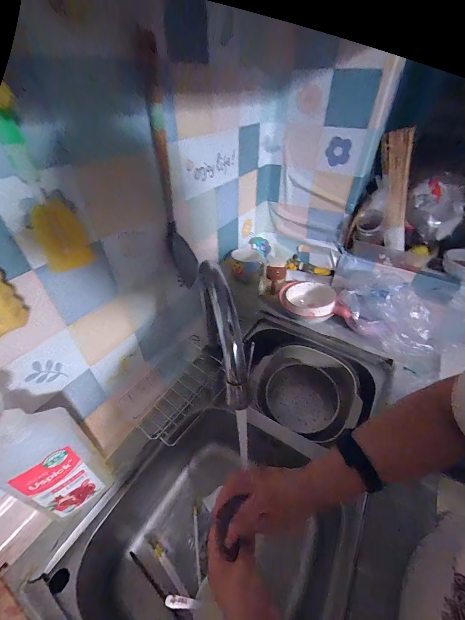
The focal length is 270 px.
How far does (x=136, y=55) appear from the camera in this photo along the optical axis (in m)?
0.363

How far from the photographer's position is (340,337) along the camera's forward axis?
2.531ft

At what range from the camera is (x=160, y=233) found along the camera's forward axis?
0.497 metres

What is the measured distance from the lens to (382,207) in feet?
2.552

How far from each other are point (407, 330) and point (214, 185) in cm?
57.8

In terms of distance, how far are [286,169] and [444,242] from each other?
0.475m

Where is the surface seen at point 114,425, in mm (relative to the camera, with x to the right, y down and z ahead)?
(-239, 233, 537)

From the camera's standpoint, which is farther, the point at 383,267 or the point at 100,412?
the point at 383,267

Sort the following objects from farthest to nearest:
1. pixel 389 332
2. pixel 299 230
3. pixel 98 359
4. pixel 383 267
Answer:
1. pixel 299 230
2. pixel 383 267
3. pixel 389 332
4. pixel 98 359

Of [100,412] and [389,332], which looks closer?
[100,412]

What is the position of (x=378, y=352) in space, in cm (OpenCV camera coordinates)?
(40.5, 11.9, 73.0)

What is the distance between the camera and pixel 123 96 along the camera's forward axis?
381 millimetres

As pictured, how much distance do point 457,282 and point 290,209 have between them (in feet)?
1.627

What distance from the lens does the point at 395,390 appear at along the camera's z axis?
68.2cm

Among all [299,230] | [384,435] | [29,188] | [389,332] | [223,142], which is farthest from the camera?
[299,230]

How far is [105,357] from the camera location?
1.640 feet

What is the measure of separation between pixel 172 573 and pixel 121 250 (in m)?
0.636

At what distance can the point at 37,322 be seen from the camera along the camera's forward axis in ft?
1.214

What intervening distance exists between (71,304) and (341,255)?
70.8 centimetres

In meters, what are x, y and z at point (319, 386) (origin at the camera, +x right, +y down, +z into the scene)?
(0.253, 0.222, 0.765)

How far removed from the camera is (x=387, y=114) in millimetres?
587

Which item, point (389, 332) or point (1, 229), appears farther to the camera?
point (389, 332)

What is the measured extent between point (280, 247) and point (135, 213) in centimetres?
56.1
